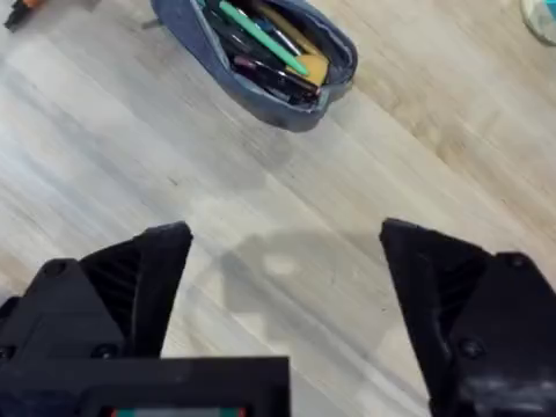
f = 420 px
0.28m — is pixel (551, 57) closer than that to the camera? Write 1 for yes and 0 for no.

0

Distance from pixel (551, 57) to pixel (401, 202)?

0.242m

Estimate, in the real 3D scene, the distance from pixel (72, 41) to pixel (273, 248).

0.314m

How far from the camera would you say pixel (273, 248) is?

0.463m

What's the depth to pixel (79, 226)?

0.456m

